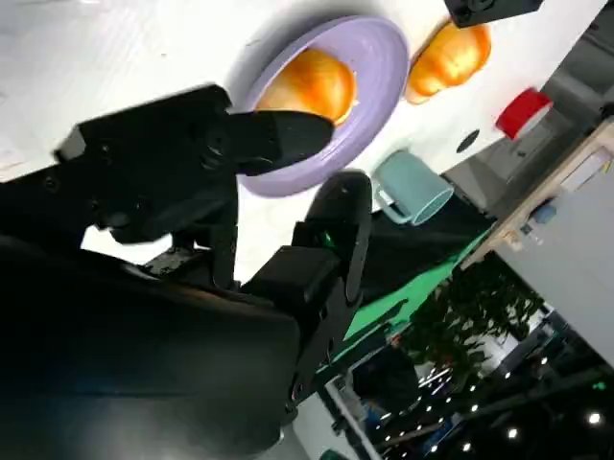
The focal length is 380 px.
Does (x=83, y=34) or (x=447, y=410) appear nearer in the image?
(x=83, y=34)

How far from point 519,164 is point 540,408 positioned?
3.652 meters

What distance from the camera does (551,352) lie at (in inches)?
164.69

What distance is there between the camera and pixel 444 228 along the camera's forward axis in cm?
106.8

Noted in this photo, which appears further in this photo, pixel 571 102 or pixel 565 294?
pixel 565 294

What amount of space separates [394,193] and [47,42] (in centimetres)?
45.0

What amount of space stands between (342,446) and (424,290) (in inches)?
28.52

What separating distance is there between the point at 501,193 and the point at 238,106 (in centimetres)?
193.0

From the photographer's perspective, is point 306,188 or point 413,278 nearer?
point 306,188

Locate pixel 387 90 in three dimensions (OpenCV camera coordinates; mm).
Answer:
(82, -148, 386)

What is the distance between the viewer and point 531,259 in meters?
2.371

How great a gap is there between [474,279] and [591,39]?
2395 mm

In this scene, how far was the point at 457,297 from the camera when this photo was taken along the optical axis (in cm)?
351.0

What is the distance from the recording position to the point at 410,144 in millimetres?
559

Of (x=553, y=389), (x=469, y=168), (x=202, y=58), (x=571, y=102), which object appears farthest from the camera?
(x=553, y=389)

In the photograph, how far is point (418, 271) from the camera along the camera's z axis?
990mm

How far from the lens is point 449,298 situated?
3557 millimetres

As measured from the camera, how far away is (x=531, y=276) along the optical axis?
247.7cm

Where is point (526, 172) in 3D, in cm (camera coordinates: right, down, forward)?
(108.0, -30.6, 184.3)

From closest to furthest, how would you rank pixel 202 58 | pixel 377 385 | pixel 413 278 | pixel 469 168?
pixel 202 58
pixel 413 278
pixel 469 168
pixel 377 385

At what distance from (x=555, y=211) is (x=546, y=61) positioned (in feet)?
5.248

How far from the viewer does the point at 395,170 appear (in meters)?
0.548

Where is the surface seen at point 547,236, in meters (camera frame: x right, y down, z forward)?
(1.377, 0.014, 2.141)
